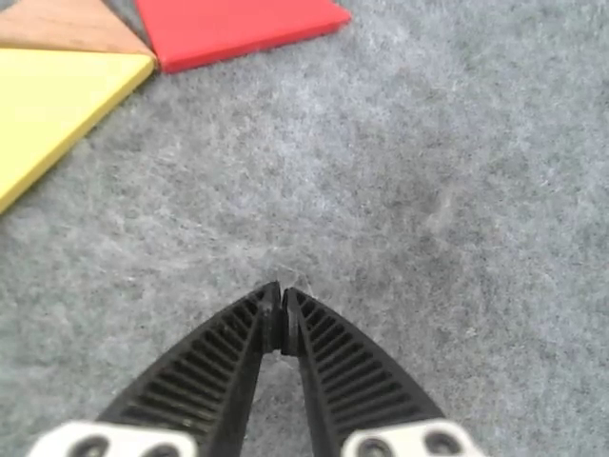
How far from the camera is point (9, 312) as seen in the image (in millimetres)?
120

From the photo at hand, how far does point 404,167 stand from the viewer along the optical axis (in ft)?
0.530

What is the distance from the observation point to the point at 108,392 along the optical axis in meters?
0.125

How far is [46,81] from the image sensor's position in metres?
0.118

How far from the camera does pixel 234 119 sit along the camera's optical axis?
145mm

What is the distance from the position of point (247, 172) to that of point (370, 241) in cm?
5.0

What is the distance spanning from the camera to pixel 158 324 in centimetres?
13.1

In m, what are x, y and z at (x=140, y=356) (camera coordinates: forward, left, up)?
(0.128, 0.052, -0.038)

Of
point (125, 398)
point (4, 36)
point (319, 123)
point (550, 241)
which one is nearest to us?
point (125, 398)

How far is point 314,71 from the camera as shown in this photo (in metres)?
0.155

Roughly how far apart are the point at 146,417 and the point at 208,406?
1.1 centimetres

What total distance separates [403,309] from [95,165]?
112 millimetres

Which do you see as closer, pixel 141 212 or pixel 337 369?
pixel 337 369

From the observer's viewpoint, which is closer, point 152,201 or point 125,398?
point 125,398

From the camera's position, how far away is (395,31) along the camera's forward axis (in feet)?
0.543

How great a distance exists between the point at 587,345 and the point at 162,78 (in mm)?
191

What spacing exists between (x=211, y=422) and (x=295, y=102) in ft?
0.356

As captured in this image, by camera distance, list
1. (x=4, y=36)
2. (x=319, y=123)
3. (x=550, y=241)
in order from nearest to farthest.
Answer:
(x=4, y=36) < (x=319, y=123) < (x=550, y=241)

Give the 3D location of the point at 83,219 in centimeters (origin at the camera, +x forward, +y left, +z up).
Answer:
(12.8, 6.8, 0.3)

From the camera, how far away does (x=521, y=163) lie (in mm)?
176

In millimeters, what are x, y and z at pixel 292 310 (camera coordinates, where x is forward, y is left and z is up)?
(118, 6, -22)

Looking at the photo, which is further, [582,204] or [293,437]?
[582,204]

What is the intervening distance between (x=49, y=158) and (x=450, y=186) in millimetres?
135
